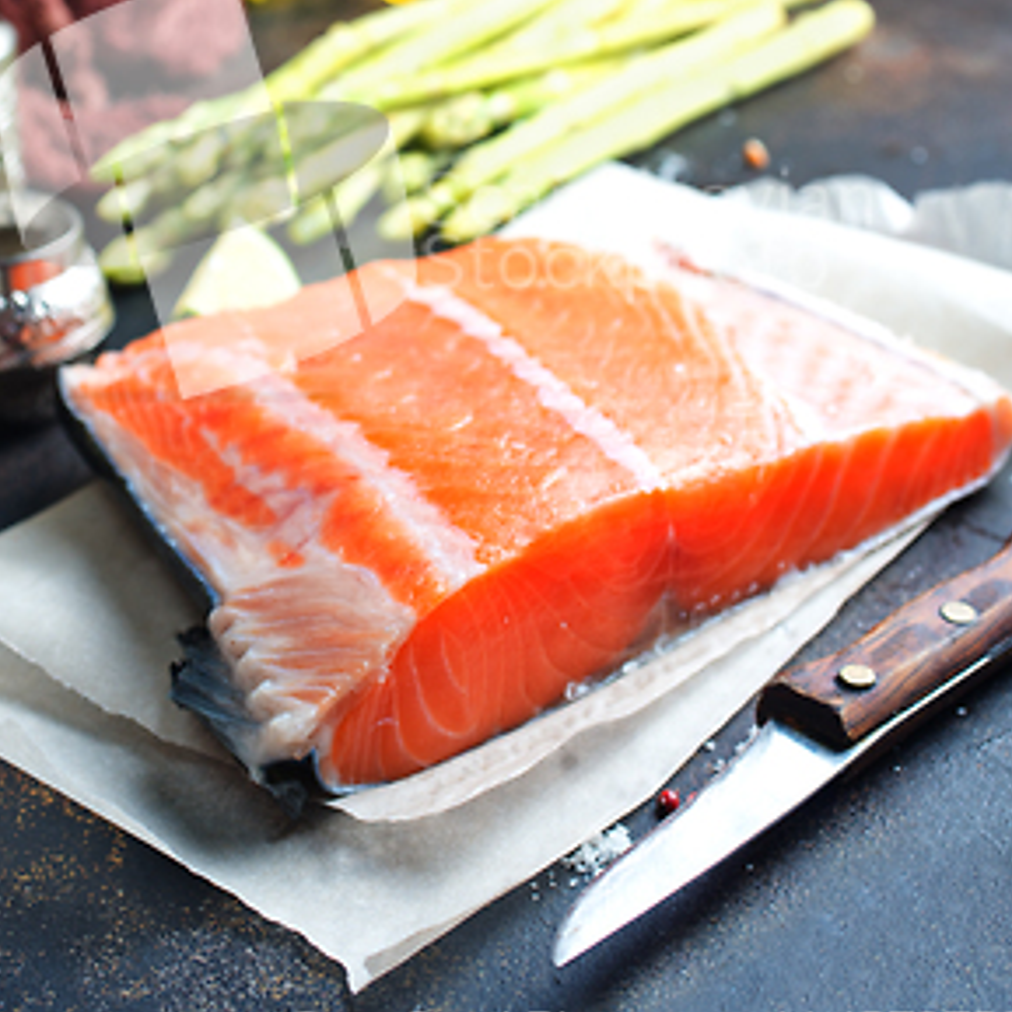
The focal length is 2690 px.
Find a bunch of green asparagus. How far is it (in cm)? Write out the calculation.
Pixel: (474, 99)
Edges: (103, 211), (859, 1)
Size in pixels = √((859 − 103)² + (211 − 1)²) = 785 px
True size ≈ 22.7 cm
Distance from the camera = focal length × true size / size in pixels = 2690 × 22.7 / 785 = 77.8 cm
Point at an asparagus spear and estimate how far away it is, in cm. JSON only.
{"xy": [642, 22], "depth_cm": 80.9}
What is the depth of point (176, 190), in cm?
72.0
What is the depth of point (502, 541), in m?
0.579
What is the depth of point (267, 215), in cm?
69.6
